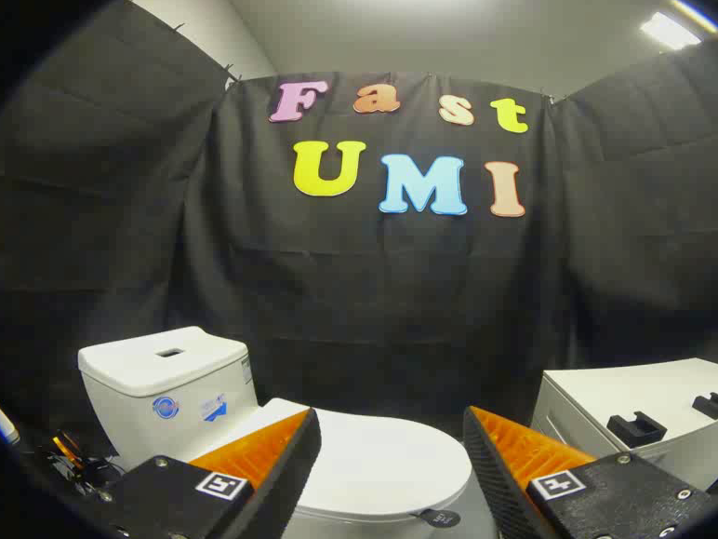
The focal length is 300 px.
Looking at this photo, what's the depth of the surface at (559,102)?
111.6cm.
Give me the range from the camera to the surface at (375,128).
121.5cm.
Give the 3D distance separating the surface at (408,200) and the surface at (559,102).
108.7cm.
Find the depth of the surface at (408,200).
119.2cm.
Length of the straight line joining the surface at (375,128) and the surface at (432,74)?
53.7cm.
Find the distance between the surface at (432,74) and the camera.
124.0cm.
i need the depth for the surface at (433,349)
115.8cm.
